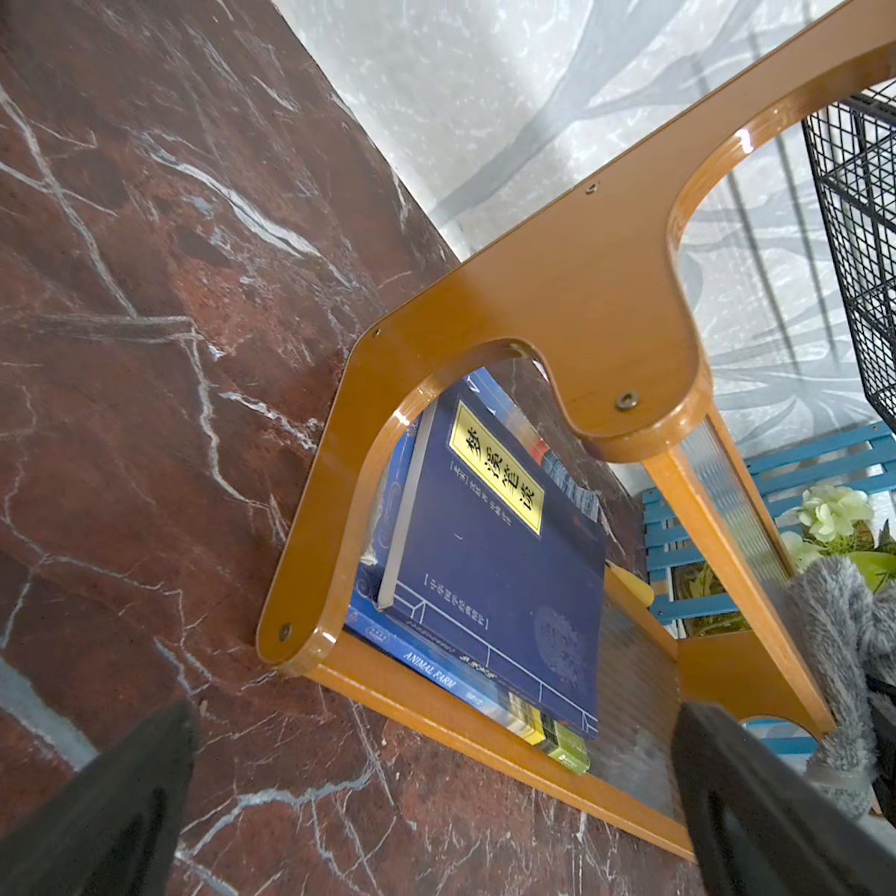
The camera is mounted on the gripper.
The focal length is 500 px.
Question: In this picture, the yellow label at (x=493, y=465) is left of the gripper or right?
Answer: Right

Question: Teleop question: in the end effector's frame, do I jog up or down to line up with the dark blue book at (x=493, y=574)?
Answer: Down

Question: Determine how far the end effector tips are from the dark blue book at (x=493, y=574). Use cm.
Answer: ~16.8 centimetres

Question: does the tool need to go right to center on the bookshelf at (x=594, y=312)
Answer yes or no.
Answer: Yes

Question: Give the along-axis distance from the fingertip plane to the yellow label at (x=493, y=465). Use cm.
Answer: ~19.0 centimetres

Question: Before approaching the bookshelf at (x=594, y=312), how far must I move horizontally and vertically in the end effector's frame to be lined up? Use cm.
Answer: Right: 5.5 centimetres, up: 4.9 centimetres

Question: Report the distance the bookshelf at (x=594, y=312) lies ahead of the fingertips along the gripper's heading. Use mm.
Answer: ~109 millimetres

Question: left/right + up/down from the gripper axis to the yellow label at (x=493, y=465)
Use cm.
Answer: Right: 3.5 centimetres, down: 5.1 centimetres

